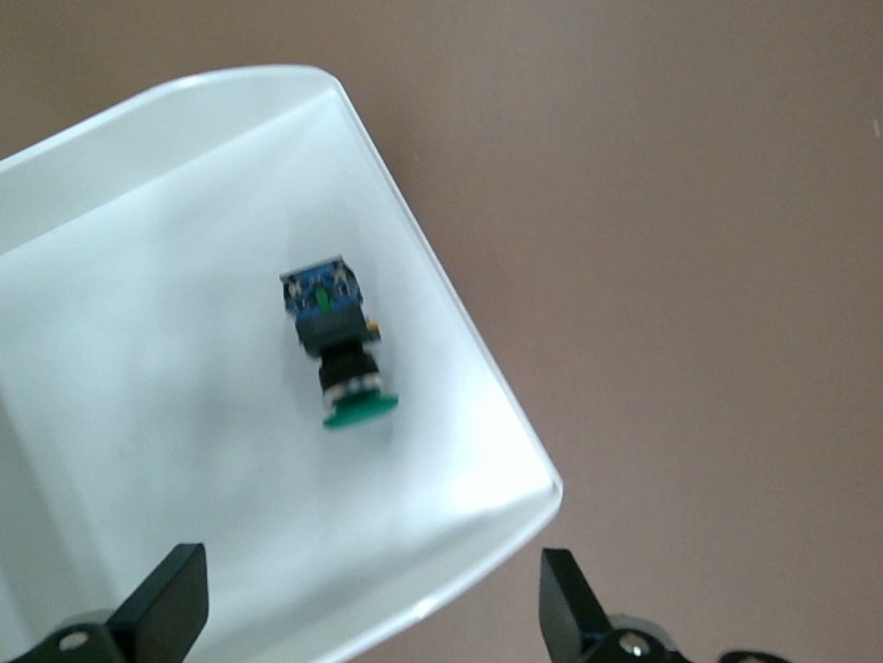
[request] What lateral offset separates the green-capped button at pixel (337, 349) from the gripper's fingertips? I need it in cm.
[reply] 2.8 centimetres left
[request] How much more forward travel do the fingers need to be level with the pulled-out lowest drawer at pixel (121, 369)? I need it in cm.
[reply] 16.2 centimetres
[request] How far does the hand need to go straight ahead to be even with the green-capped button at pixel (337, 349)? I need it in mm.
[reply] 133 millimetres
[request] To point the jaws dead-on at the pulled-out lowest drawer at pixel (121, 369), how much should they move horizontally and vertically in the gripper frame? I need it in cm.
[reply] 15.5 centimetres left and 3.3 centimetres up
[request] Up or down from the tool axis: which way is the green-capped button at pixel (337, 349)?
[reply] up
